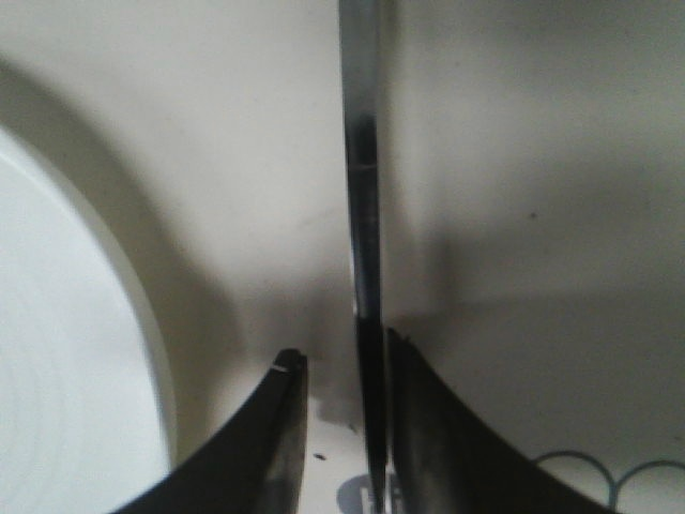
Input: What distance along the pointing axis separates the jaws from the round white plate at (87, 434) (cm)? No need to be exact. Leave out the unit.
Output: 2
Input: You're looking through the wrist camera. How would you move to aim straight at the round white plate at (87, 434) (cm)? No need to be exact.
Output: left by 7; down by 3
